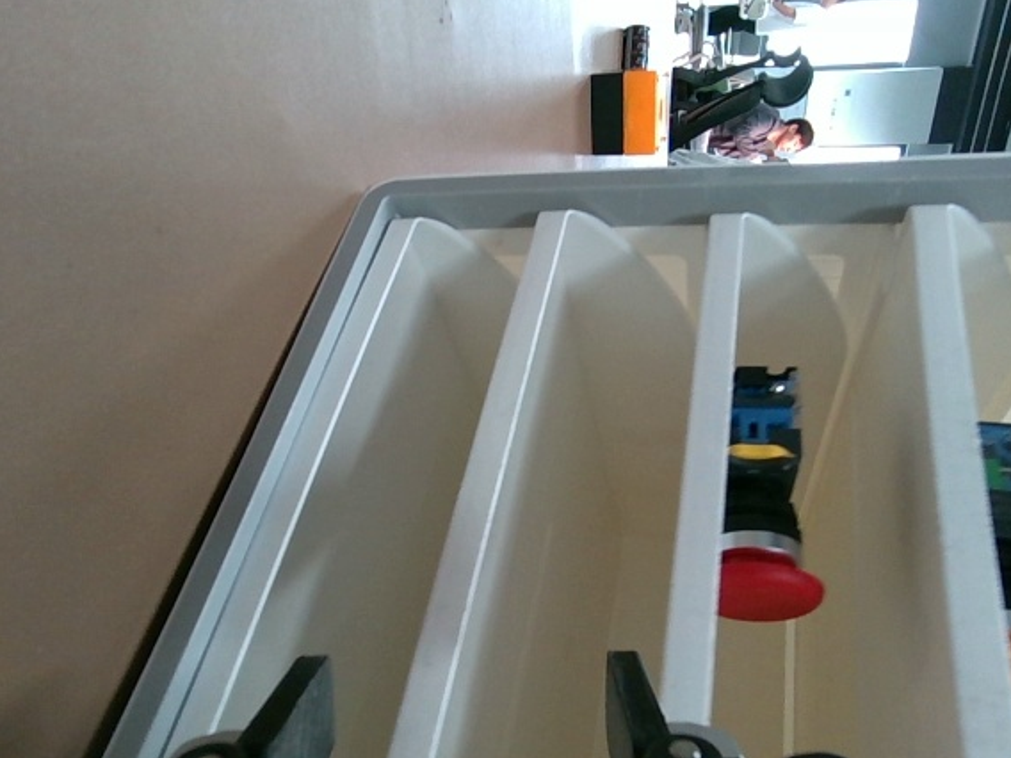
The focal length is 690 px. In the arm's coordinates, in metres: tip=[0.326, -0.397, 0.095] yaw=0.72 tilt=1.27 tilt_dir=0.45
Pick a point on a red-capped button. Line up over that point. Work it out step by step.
Red-capped button: pixel (764, 586)
Where the gripper would land: (122, 608)
Offset right in the picture ~ 0.057 m
Offset up in the picture ~ 0.003 m
Picture right, in the arm's axes = (cos(yaw), sin(yaw)) = (cos(0.72), sin(0.72)) = (0.752, 0.659)
Picture up, in the arm's axes = (-sin(yaw), cos(yaw)) = (-0.659, 0.752)
Move = offset right * picture right + offset up * picture up = 0.057 * (0.752, 0.659) + 0.003 * (-0.659, 0.752) = (0.041, 0.040) m
New position = tip + move = (0.326, -0.397) + (0.041, 0.040) = (0.367, -0.357) m
Length of the move = sqrt(0.041**2 + 0.040**2) = 0.057 m
Lined up before moving (within 0.02 m)? 0.057 >= 0.02, so no
